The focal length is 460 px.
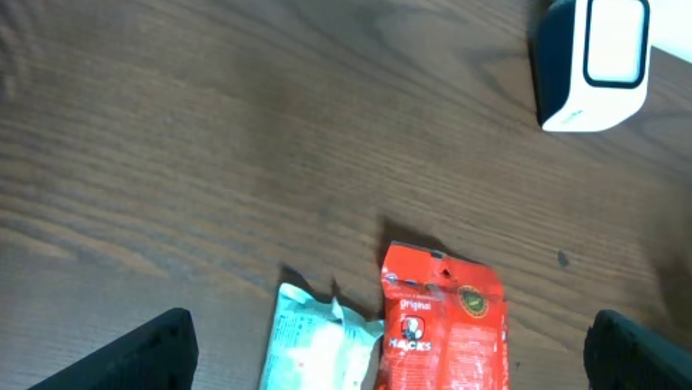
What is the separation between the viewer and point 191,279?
0.340 m

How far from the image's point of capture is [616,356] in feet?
0.266

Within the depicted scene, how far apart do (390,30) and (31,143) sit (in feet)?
0.953

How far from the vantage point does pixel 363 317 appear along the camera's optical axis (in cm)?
36.3

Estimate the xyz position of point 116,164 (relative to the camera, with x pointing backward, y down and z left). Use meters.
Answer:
(-0.340, -0.022, 0.162)

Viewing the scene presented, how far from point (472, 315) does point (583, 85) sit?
0.218 meters

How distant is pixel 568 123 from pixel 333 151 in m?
0.226

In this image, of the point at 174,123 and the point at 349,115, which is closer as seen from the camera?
the point at 174,123

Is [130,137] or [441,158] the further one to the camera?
[441,158]

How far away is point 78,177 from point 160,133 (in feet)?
0.199

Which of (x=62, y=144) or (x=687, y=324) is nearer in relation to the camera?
(x=62, y=144)

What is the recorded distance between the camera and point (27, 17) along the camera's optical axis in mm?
340

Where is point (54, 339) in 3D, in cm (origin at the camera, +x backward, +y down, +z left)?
(-31.6, 9.3, 18.7)

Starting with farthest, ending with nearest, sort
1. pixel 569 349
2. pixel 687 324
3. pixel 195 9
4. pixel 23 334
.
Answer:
1. pixel 687 324
2. pixel 569 349
3. pixel 195 9
4. pixel 23 334

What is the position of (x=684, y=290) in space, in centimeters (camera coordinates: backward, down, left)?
(-44.8, 10.0, -35.1)

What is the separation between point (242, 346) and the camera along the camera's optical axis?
34.1 cm

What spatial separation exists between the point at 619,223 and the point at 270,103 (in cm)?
35.8

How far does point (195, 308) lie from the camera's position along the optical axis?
0.338m

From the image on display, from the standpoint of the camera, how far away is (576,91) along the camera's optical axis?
1.236 ft

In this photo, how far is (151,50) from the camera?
357 millimetres

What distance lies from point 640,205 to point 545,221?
0.123 m

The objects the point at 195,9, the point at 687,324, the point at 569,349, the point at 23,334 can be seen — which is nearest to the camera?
the point at 23,334

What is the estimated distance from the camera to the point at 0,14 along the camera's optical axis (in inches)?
13.24
